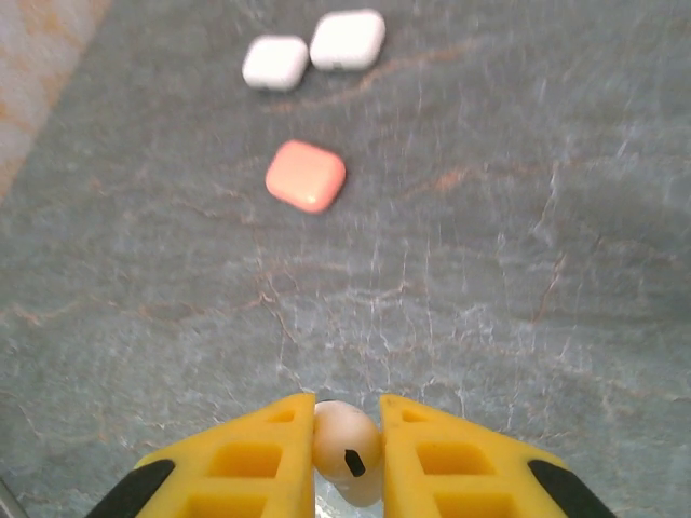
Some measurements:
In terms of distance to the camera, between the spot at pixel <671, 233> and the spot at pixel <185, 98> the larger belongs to the spot at pixel <185, 98>.
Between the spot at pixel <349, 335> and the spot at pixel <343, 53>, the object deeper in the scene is the spot at pixel <343, 53>.
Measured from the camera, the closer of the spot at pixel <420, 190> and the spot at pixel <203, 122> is the spot at pixel <420, 190>.
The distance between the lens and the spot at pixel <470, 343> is 0.233 m.
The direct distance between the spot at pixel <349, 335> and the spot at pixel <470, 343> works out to 0.075 m.
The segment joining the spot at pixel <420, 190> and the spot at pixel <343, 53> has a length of 0.130 m.
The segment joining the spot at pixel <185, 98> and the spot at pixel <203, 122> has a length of 0.048 m.
